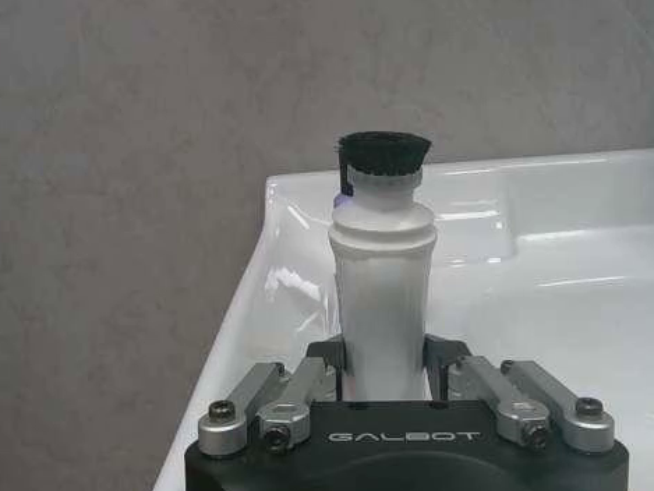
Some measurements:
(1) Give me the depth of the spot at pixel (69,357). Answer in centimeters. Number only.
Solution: 59.3
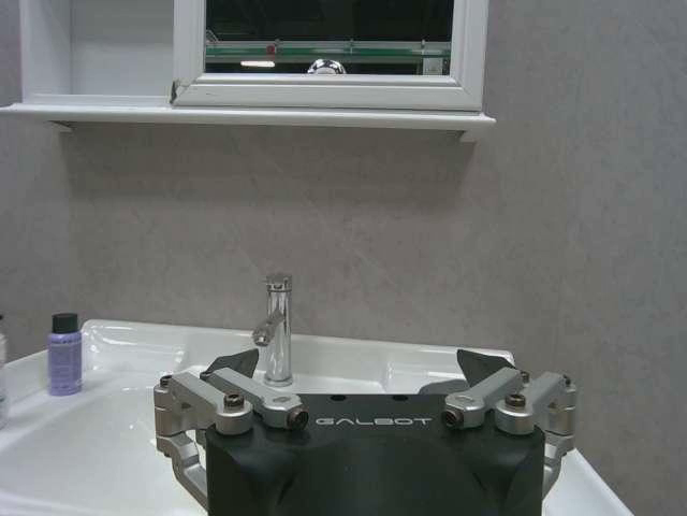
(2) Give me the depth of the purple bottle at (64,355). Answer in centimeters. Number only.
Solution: 63.2
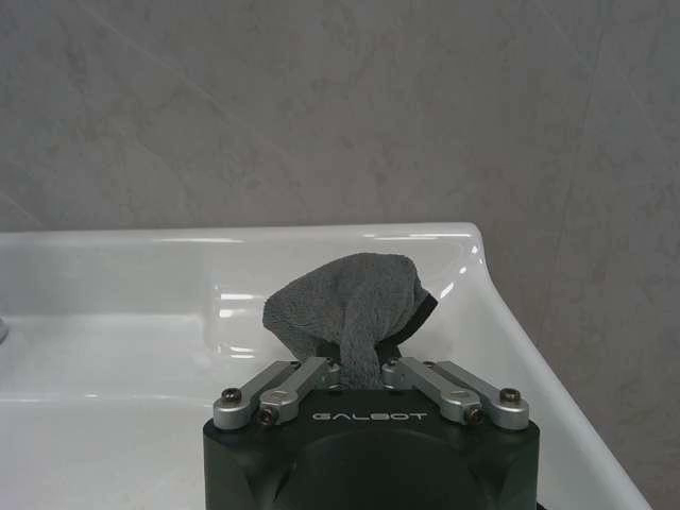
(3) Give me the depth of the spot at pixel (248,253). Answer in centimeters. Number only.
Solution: 33.4
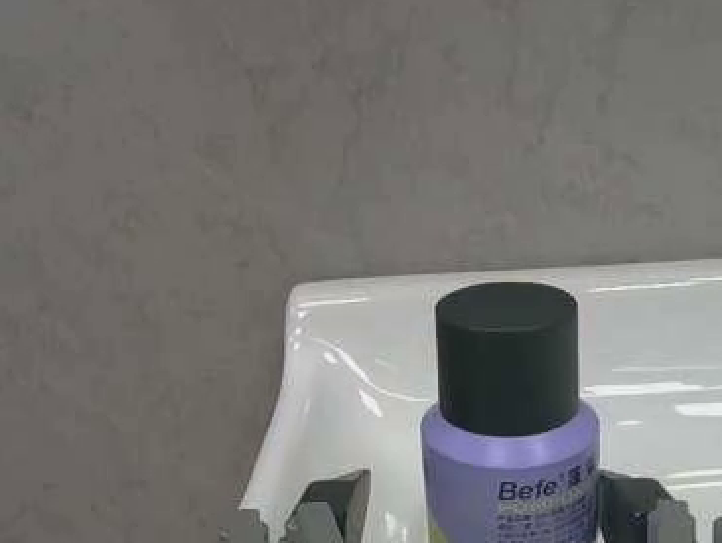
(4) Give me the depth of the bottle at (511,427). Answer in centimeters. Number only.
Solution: 17.4
